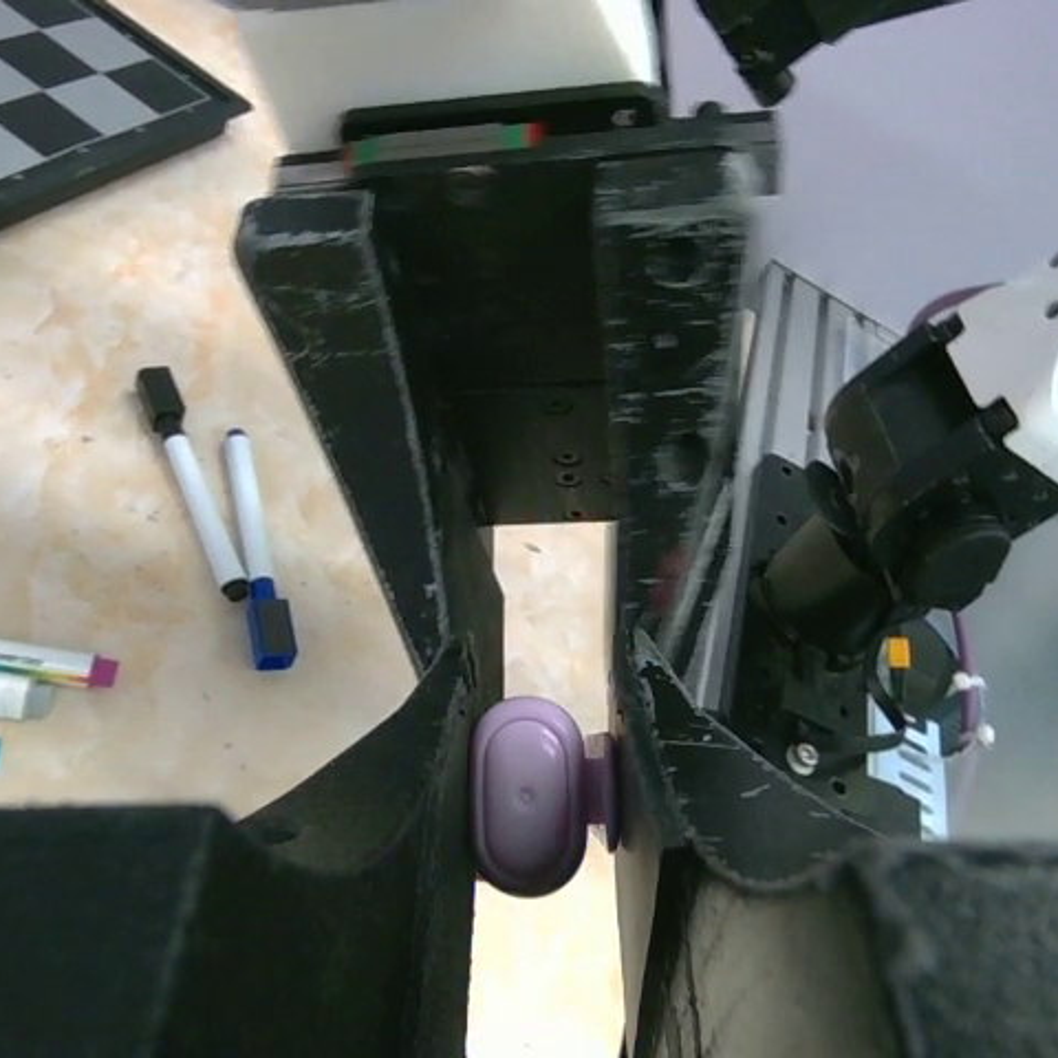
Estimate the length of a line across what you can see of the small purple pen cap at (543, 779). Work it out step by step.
True span ≈ 2.3 cm
Opposite edges: (543, 699), (543, 893)
Apparent span = 893 - 699 = 194 px
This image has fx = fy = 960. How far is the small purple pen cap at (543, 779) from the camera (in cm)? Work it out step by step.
Depth = focal length × true span / apparent span = 960 × 2.3 / 194 = 11.4 cm
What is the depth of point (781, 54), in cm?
19.4
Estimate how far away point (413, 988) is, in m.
0.070
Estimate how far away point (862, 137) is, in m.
0.606
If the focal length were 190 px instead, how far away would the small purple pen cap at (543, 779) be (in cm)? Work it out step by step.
Depth = focal length × true span / apparent span = 190 × 2.3 / 194 = 2.3 cm
